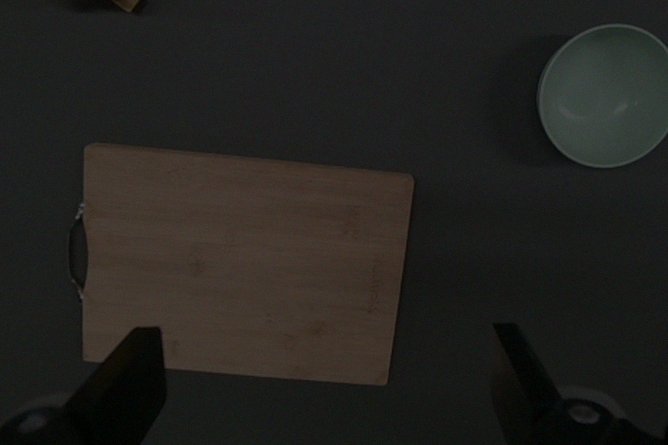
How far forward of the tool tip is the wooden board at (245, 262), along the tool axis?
about 41.1 centimetres
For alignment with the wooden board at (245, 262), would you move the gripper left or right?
left
